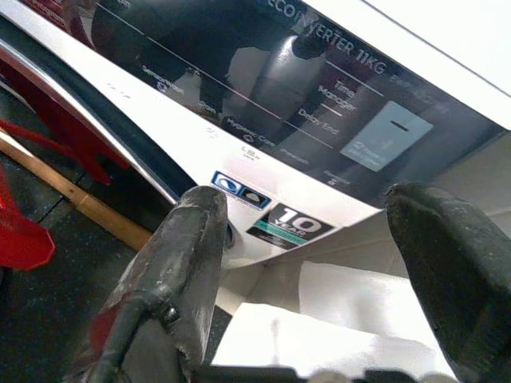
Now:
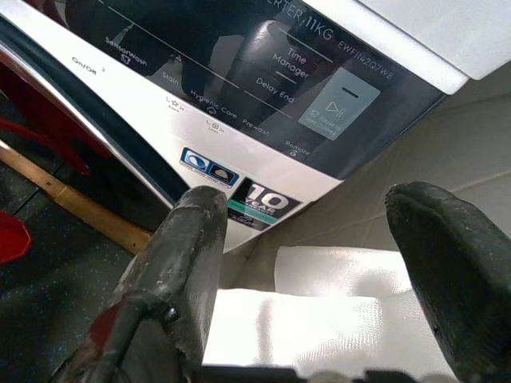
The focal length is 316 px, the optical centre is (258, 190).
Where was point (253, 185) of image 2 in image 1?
[285, 209]
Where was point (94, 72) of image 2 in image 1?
[128, 97]
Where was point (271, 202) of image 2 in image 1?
[302, 225]
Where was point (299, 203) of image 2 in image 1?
[332, 227]
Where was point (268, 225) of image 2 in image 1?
[296, 245]
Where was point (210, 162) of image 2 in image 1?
[242, 185]
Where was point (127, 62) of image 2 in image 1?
[162, 90]
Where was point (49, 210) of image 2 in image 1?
[72, 217]
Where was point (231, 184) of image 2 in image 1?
[261, 207]
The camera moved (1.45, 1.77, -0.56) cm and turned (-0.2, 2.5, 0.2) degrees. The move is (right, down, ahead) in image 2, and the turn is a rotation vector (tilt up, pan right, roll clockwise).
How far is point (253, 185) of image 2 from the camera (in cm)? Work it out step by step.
Match in image 1: (285, 209)
Lens distortion: small
Corrected for the turn = (285, 209) rotated by (0.2, -2.5, -0.2) degrees = (271, 208)
Shift in y = 208 - 185 = 23 px
Pixels from centre = 208 - 190 = 18 px
Depth = (focal length · move down - pixels from centre · move ahead) / shift = (316 · 1.77 - 18 · (-0.56)) / 23 = (559.32 - (-10.08)) / 23 = 569.4 / 23 = 24.8 cm
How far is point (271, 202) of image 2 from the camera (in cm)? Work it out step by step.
Match in image 1: (302, 225)
Lens distortion: small
Corrected for the turn = (302, 225) rotated by (0.2, -2.5, -0.2) degrees = (288, 224)
Shift in y = 224 - 202 = 22 px
Pixels from centre = 224 - 190 = 34 px
Depth = (focal length · move down - pixels from centre · move ahead) / shift = (316 · 1.77 - 34 · (-0.56)) / 22 = (559.32 - (-19.04)) / 22 = 578.36 / 22 = 26.3 cm
